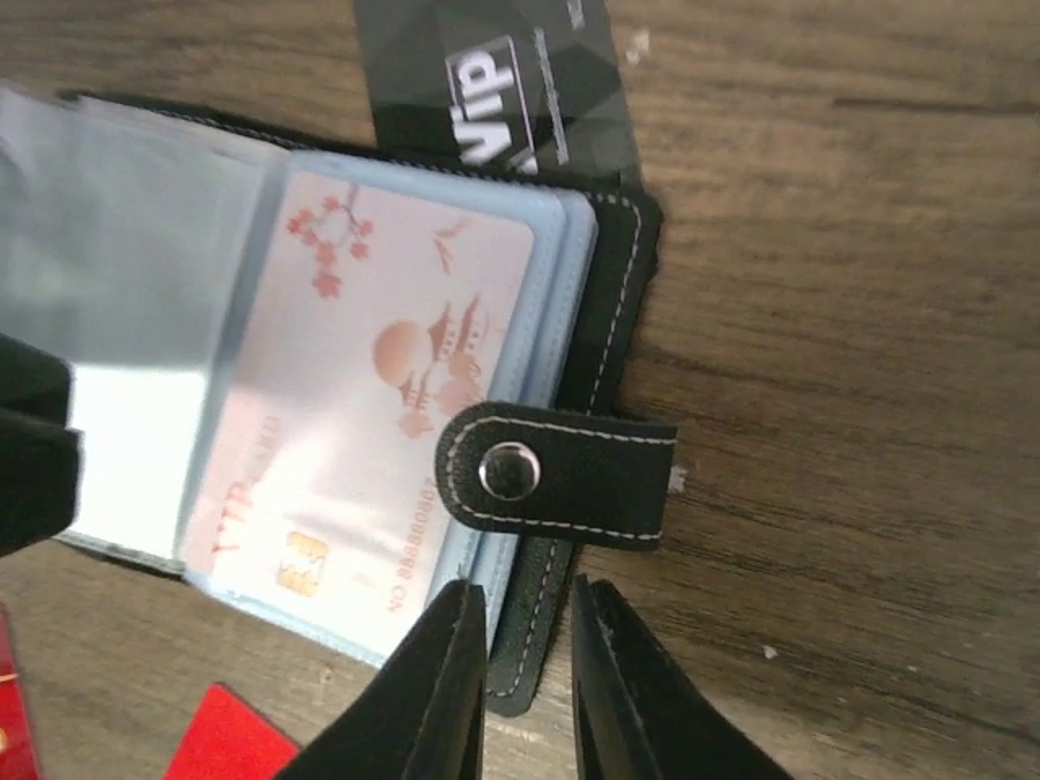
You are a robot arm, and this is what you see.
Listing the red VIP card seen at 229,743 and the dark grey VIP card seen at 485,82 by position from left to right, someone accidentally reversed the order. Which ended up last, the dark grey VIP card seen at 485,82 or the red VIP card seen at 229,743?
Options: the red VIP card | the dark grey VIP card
the red VIP card
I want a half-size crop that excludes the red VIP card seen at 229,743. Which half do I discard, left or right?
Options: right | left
left
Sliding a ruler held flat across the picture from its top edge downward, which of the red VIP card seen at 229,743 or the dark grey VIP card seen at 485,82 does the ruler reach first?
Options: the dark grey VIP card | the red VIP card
the dark grey VIP card
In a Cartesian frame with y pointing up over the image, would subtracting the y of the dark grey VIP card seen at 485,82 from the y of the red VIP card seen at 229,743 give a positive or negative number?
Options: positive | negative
negative
